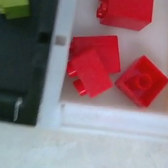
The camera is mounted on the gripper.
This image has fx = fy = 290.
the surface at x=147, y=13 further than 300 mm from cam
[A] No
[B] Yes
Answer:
[A] No
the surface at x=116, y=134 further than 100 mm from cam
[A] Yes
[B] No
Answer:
[A] Yes
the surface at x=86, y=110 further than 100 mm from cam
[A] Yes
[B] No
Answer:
[A] Yes
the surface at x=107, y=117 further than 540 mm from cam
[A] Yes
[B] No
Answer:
[B] No
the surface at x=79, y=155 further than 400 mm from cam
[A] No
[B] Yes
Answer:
[A] No
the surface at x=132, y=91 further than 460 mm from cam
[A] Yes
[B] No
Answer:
[B] No
